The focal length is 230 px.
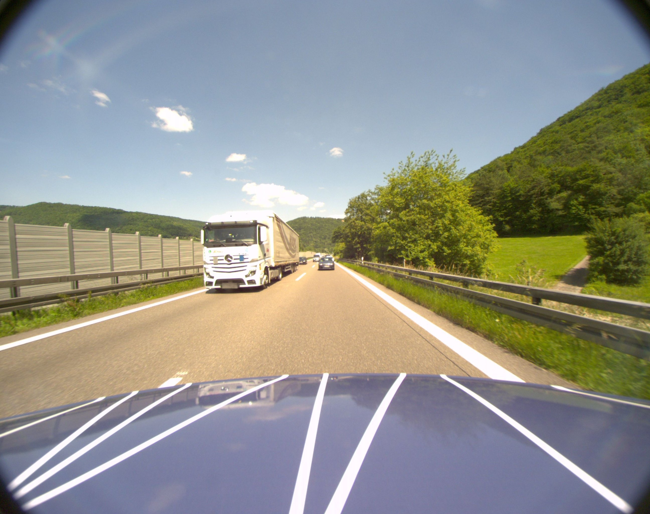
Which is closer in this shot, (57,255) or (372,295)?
(372,295)

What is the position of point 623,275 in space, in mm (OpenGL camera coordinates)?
(35643, -1965, -27337)

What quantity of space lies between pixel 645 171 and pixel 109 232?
378 ft

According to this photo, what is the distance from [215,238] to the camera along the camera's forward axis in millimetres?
11053

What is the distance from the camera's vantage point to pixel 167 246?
57.2ft

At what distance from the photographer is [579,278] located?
32659 mm

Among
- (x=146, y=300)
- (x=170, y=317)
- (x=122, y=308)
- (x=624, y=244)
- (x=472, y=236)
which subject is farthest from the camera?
(x=624, y=244)

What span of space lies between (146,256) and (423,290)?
17.3 m

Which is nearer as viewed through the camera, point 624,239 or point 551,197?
point 624,239

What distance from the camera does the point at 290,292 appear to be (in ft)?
35.3

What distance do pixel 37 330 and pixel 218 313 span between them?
403 centimetres

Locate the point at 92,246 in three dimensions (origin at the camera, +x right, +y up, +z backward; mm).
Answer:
(-12166, 663, -11877)

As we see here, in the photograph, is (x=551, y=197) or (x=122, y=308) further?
(x=551, y=197)

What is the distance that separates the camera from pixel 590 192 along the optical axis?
227ft

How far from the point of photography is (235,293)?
10.5 m

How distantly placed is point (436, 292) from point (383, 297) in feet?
7.72

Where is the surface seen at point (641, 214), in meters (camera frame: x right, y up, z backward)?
(71.25, 10.22, -51.60)

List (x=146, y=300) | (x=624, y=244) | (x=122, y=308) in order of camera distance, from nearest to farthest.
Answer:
(x=122, y=308) → (x=146, y=300) → (x=624, y=244)

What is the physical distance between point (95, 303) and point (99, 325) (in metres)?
2.10

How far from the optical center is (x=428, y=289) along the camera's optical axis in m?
7.10

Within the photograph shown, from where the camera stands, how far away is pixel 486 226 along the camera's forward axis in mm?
21886

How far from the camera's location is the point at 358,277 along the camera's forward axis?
16919 mm

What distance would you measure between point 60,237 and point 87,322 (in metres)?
7.46
